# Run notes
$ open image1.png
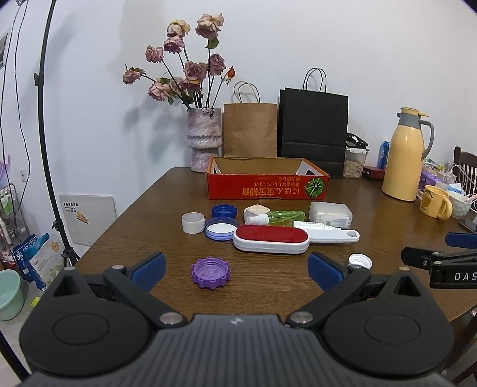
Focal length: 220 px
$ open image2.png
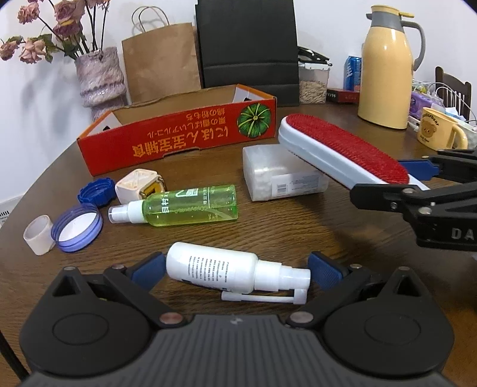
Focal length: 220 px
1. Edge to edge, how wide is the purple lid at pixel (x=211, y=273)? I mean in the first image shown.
Approximately 54 millimetres.
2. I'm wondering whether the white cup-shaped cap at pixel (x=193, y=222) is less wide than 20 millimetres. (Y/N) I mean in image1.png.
N
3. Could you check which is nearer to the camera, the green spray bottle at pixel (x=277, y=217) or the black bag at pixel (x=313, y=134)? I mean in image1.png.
Looks like the green spray bottle.
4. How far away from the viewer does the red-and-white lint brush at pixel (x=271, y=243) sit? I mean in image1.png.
Maybe 350 millimetres.
